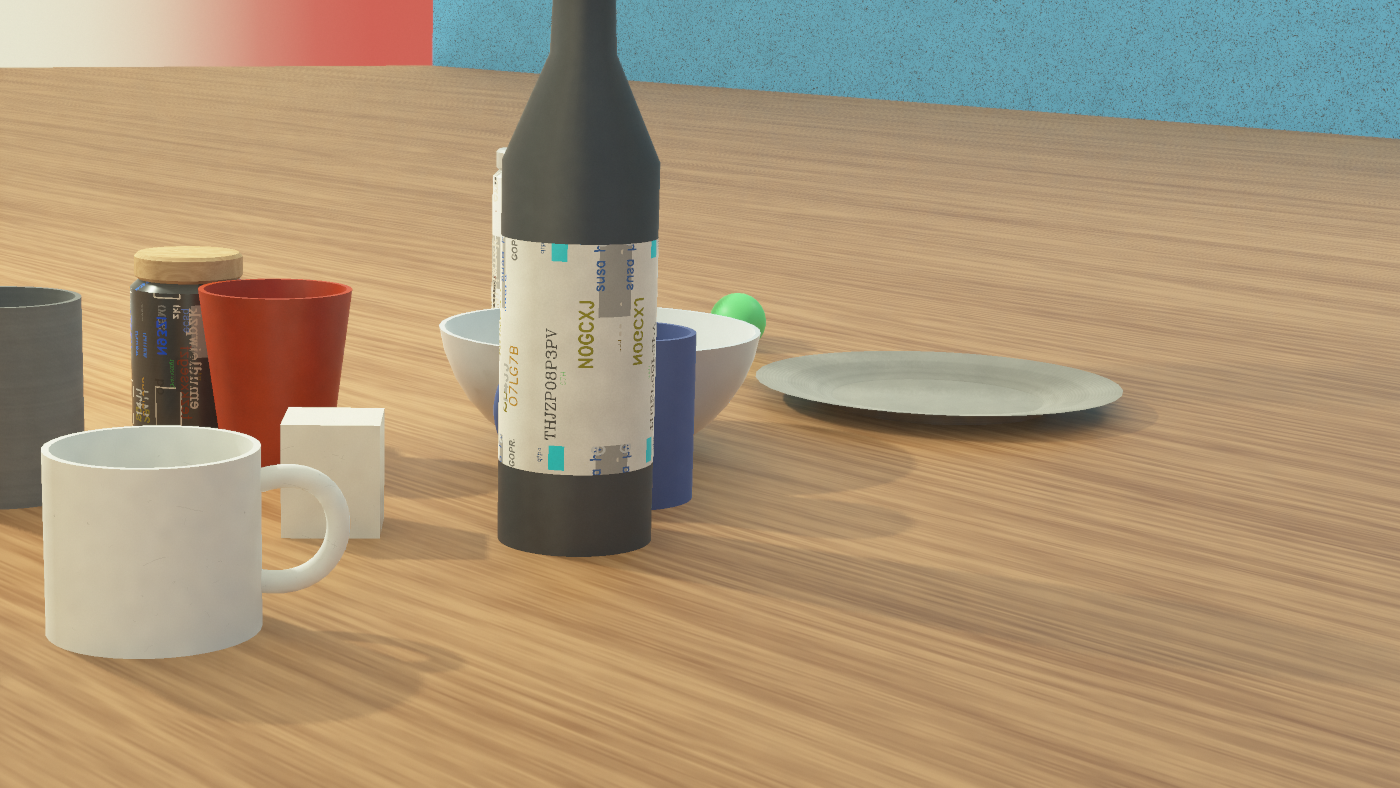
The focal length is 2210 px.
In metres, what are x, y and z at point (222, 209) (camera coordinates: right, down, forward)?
(-0.552, -0.213, 2.557)

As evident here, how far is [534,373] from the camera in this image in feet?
3.432

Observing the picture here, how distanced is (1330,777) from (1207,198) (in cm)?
236.5

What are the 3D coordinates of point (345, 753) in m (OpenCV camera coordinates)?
(-0.125, 0.127, 0.781)

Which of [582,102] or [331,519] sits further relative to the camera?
[582,102]

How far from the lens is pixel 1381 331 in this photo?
1.864 metres

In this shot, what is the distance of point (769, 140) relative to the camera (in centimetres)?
397.4

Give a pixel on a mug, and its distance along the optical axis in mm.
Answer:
[167, 539], 875 mm

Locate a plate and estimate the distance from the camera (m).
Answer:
(939, 386), 1.520 m

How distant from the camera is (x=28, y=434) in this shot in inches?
43.94

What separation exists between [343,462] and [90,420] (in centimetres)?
33.6

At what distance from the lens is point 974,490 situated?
4.014ft

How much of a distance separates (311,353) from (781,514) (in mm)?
274

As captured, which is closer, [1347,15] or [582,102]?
[582,102]

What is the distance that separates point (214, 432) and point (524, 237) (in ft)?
0.589

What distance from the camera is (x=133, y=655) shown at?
0.881m

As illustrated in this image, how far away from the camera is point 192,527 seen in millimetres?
879

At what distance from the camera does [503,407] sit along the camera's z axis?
1.066 meters

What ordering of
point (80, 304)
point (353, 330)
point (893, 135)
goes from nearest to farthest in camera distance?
point (80, 304), point (353, 330), point (893, 135)
